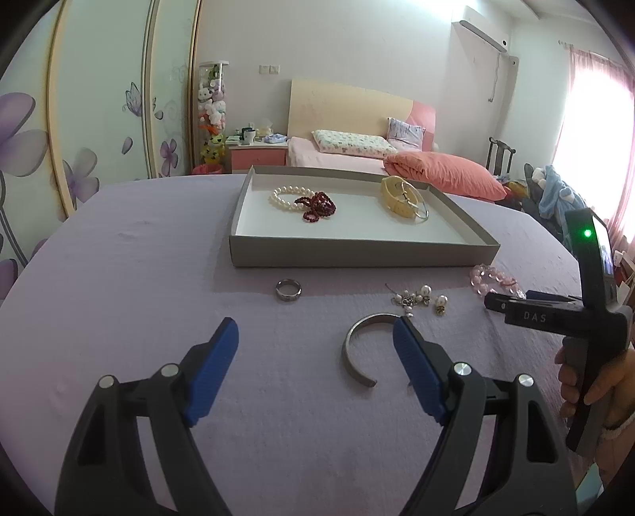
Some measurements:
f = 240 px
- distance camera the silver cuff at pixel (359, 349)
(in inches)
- 6.6in
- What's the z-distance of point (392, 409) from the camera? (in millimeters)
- 132mm
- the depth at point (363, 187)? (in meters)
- 0.398m
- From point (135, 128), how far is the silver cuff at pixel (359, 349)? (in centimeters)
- 145.9cm
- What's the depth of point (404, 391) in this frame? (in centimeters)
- 14.3cm
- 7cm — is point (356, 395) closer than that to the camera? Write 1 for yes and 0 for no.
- 0
